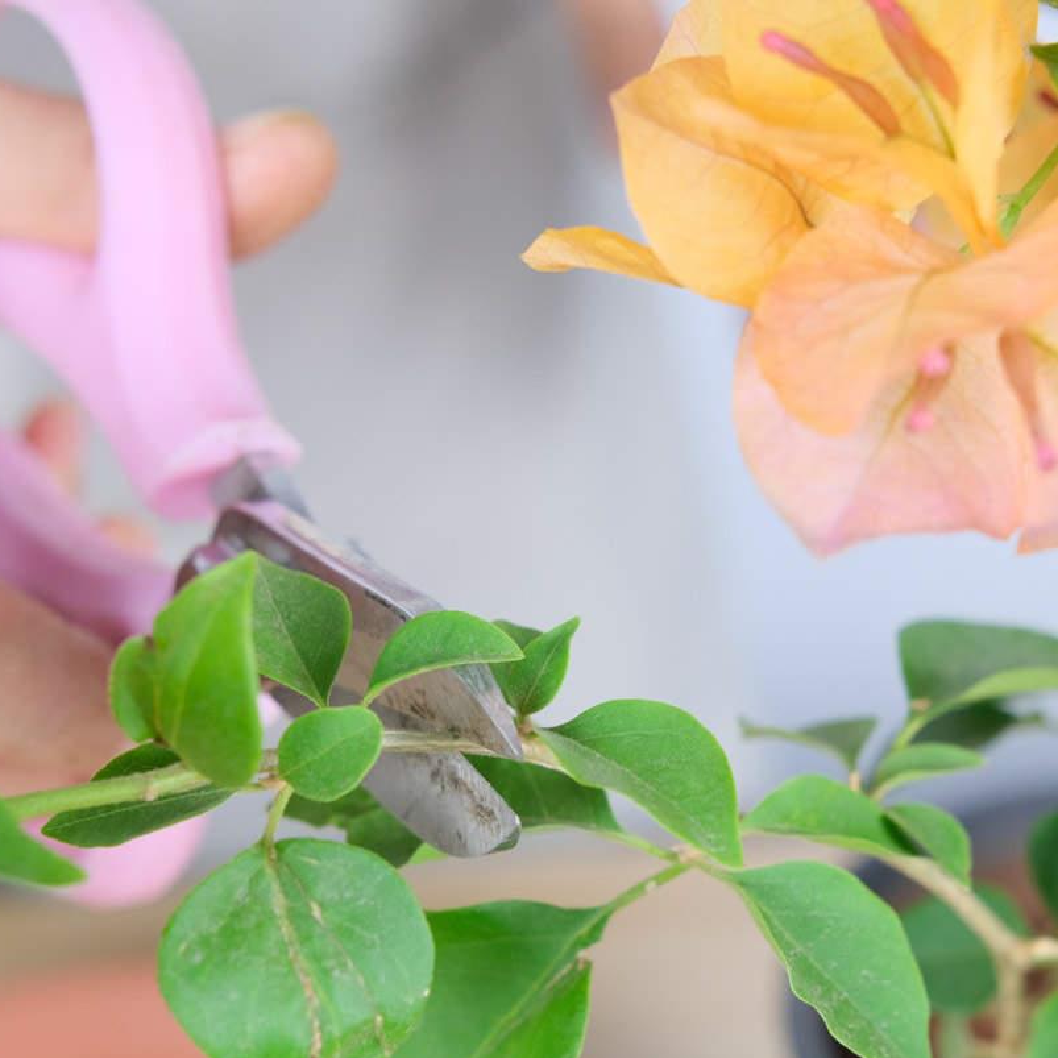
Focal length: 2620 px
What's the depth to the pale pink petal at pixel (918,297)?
26.5 centimeters
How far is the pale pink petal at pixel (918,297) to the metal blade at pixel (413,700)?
8.3 centimeters
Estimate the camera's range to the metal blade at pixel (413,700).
30.9 centimeters
